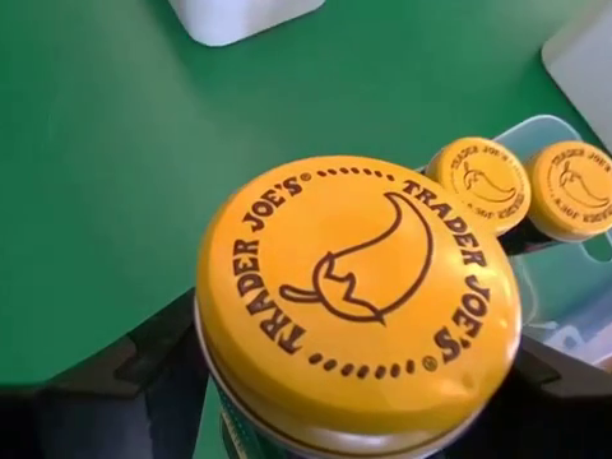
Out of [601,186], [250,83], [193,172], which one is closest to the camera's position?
[601,186]

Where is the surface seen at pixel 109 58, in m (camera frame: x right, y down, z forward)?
(-0.145, -0.126, 0.294)

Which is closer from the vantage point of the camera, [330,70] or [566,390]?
[566,390]

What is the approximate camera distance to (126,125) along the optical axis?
28.5cm

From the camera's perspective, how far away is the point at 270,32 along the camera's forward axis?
0.326m

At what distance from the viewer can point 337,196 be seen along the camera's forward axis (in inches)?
3.02

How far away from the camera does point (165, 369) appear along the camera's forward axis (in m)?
0.061

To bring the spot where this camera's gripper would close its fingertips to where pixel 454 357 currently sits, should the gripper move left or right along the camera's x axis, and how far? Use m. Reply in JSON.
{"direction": "right", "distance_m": 0.018}

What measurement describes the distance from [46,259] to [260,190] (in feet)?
0.787

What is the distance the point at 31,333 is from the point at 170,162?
14.0 cm

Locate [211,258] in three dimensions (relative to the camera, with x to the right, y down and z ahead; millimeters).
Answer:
(-16, 5, 68)

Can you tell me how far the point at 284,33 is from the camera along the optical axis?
0.328m

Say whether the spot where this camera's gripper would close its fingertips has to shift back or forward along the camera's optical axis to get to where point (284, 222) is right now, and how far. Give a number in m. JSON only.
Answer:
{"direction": "back", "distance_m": 0.037}

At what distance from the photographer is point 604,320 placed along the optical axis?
30.0 centimetres

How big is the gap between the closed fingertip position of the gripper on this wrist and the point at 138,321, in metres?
0.189

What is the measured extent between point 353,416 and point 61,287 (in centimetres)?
25.6

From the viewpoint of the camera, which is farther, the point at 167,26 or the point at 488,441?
the point at 167,26

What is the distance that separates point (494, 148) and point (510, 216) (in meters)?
0.034

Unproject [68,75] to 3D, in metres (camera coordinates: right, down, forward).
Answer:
(-0.171, -0.110, 0.285)

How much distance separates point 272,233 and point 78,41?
30.7 centimetres

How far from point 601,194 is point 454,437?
0.199 metres

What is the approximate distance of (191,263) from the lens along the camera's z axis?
27.3cm

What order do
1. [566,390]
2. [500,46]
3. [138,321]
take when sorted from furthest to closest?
1. [500,46]
2. [138,321]
3. [566,390]

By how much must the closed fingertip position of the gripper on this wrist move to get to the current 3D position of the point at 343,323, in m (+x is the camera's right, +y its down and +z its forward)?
(0.003, -0.005, -0.048)

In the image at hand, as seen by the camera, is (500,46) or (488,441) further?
(500,46)

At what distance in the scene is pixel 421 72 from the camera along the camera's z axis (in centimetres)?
34.5

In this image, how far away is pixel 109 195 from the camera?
0.272 meters
